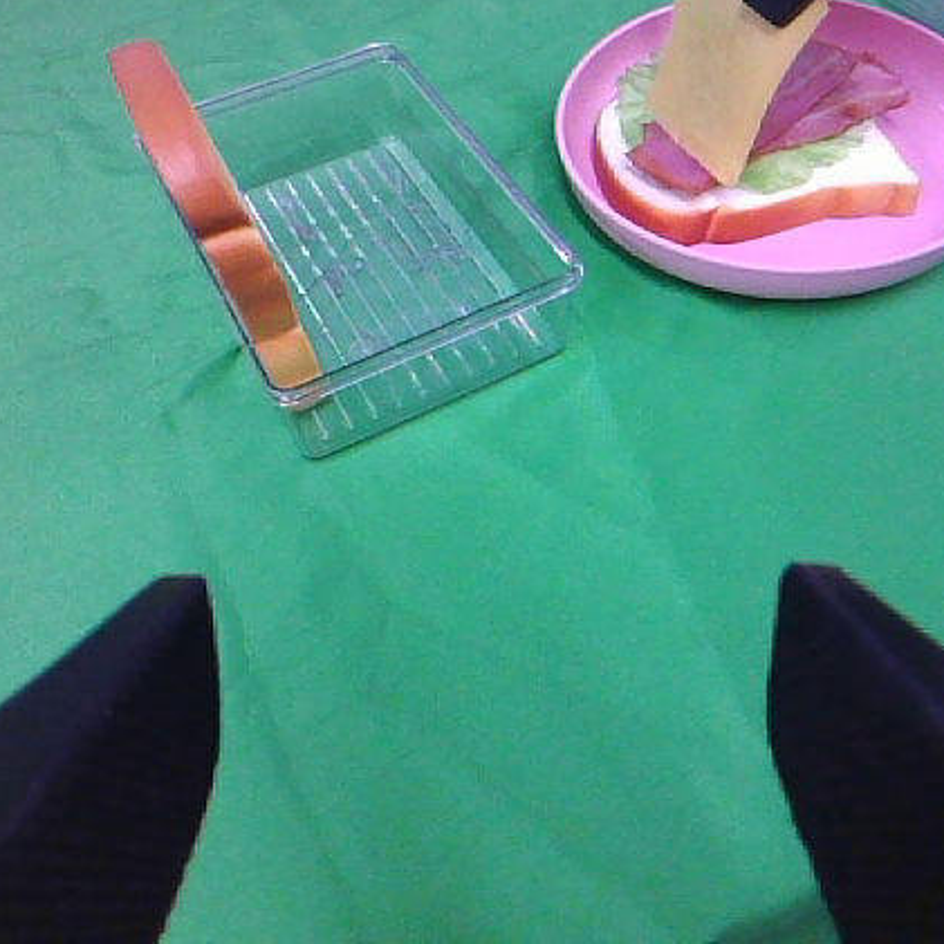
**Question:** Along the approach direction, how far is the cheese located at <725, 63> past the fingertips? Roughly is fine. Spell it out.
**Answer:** thirty-eight centimetres

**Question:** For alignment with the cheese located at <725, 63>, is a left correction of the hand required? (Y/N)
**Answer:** N

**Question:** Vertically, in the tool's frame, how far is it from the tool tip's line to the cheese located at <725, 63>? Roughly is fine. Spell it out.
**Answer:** up two centimetres

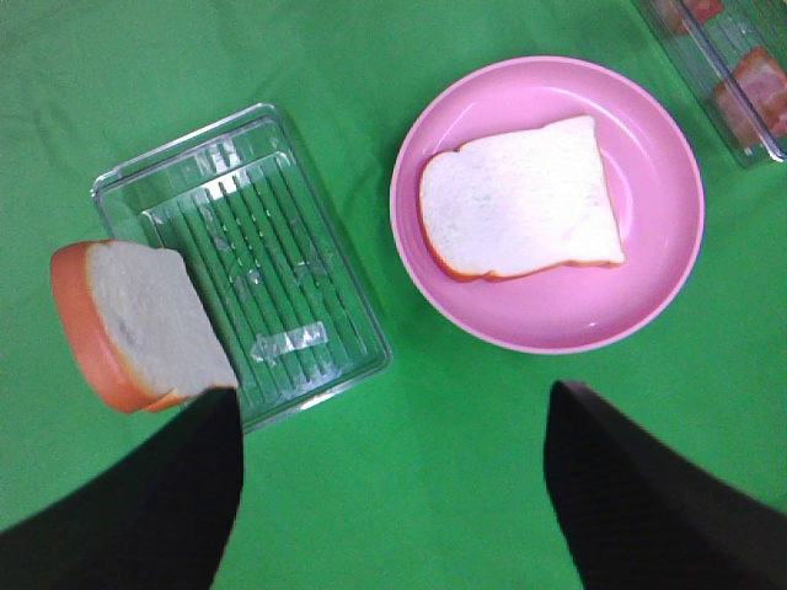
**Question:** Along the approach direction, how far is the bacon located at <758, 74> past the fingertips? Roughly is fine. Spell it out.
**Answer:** twenty-nine centimetres

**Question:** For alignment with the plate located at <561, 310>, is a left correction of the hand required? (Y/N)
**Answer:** N

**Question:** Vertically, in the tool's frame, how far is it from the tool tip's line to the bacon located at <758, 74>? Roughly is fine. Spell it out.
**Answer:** up five centimetres

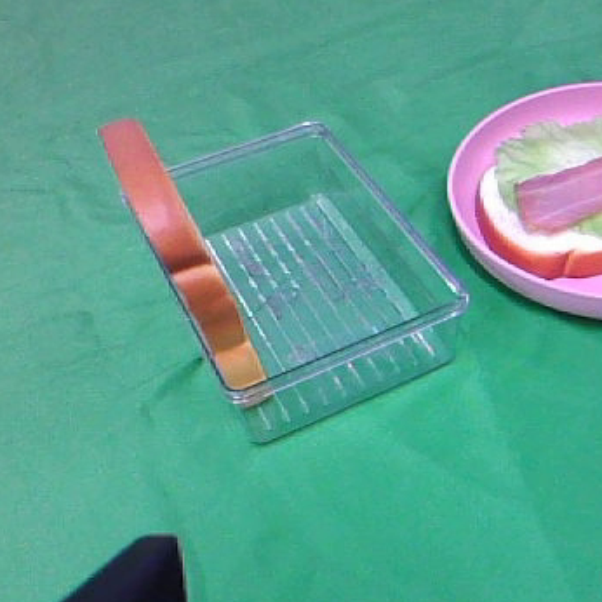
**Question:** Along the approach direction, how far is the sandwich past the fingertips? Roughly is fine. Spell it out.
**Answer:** forty centimetres

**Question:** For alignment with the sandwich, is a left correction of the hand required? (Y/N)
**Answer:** N

